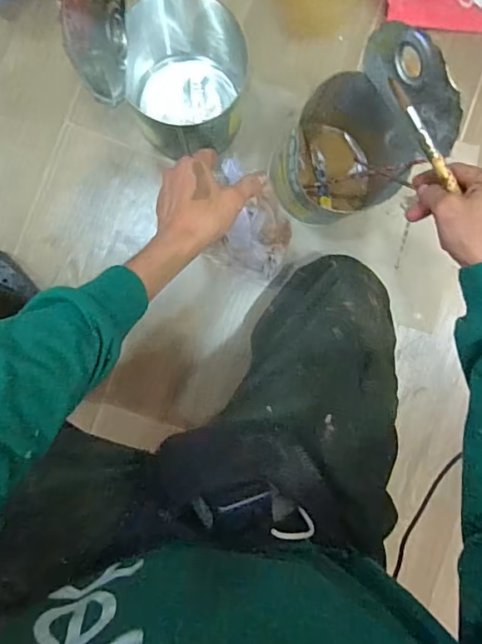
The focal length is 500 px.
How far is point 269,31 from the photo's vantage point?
0.76m

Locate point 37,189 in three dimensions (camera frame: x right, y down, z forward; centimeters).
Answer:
(-32.0, -21.0, 77.4)

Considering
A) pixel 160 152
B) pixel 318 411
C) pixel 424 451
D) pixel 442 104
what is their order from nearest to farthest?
1. pixel 442 104
2. pixel 318 411
3. pixel 160 152
4. pixel 424 451

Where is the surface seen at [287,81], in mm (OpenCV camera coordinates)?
(77, -397, 778)

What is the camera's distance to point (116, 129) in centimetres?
76.2

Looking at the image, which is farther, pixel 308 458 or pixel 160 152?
pixel 160 152

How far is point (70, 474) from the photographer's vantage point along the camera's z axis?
0.47m

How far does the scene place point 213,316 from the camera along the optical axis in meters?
0.80

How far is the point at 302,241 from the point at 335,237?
57mm

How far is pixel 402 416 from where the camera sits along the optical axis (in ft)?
2.73

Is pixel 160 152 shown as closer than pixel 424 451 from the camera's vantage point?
Yes

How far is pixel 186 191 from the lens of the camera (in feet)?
1.49

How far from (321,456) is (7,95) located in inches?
27.87

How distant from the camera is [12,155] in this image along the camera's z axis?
77.3cm

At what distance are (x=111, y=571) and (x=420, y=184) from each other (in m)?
0.41

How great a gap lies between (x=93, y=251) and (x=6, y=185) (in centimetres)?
17.7

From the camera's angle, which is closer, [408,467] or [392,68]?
[392,68]

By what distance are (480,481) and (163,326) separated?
0.51 m

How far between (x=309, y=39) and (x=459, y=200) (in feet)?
1.73

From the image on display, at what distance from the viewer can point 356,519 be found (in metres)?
0.52

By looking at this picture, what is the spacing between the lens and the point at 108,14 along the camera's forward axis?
1.649 feet

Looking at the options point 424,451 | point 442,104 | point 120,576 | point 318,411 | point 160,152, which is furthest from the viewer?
point 424,451

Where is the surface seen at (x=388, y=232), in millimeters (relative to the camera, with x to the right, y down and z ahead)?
(241, -147, 794)
